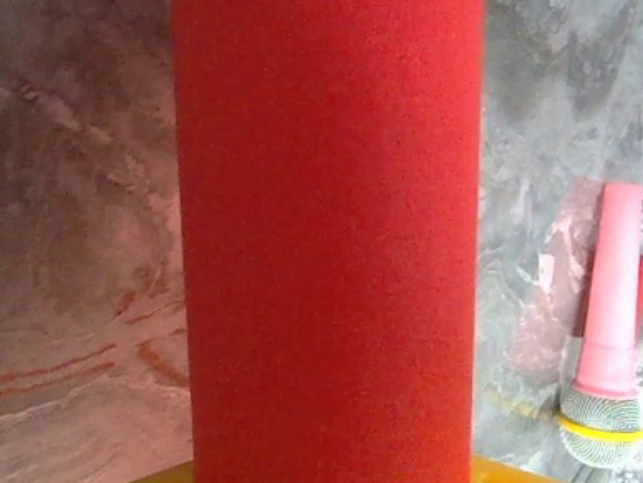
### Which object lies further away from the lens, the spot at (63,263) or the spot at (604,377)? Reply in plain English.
Looks like the spot at (604,377).

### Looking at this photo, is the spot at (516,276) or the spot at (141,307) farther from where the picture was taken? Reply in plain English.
I'd go with the spot at (516,276).

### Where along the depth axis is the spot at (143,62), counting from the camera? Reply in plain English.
Roughly 4.6 inches.

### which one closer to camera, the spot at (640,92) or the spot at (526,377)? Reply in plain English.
The spot at (526,377) is closer.

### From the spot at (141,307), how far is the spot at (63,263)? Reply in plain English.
They're about 0.8 inches apart.

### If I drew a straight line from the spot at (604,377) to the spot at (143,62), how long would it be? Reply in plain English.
They're about 14.6 inches apart.

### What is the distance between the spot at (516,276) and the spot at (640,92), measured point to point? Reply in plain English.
Around 8.6 inches, point to point.

